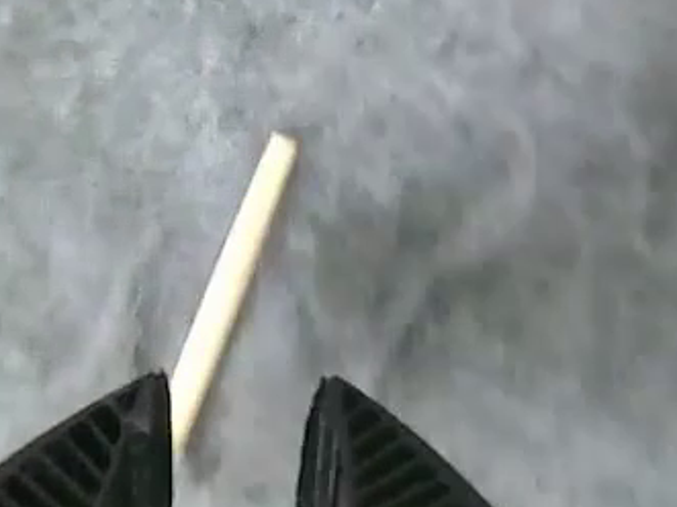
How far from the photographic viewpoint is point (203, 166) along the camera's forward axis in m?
0.160

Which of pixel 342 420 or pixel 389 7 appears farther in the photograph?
pixel 389 7

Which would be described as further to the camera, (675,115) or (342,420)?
(675,115)

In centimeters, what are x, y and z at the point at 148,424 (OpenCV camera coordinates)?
(-2.4, 2.2, 11.6)

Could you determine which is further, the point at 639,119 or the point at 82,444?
the point at 639,119

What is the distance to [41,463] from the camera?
0.345 ft

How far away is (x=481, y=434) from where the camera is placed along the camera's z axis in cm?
17.2

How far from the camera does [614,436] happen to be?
17.3 cm

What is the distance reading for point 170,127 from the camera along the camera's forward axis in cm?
15.8

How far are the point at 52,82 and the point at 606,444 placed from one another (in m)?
0.116

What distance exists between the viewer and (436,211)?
164mm

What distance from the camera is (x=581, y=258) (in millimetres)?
167

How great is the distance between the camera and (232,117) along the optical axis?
0.520 ft

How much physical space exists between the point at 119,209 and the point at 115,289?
0.014 m

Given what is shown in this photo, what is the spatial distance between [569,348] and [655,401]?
1.8cm

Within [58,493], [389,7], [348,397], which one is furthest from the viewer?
[389,7]

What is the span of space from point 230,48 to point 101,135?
0.089 ft

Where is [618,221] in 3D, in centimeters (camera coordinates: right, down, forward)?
(4.7, -0.5, 16.6)

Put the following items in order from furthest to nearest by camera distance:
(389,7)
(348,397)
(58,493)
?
(389,7), (348,397), (58,493)

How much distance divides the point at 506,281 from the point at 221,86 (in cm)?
6.0

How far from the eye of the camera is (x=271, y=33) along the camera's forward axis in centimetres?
15.7

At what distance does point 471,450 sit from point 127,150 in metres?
0.081

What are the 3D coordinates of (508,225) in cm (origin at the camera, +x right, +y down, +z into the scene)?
(2.9, -0.5, 16.5)
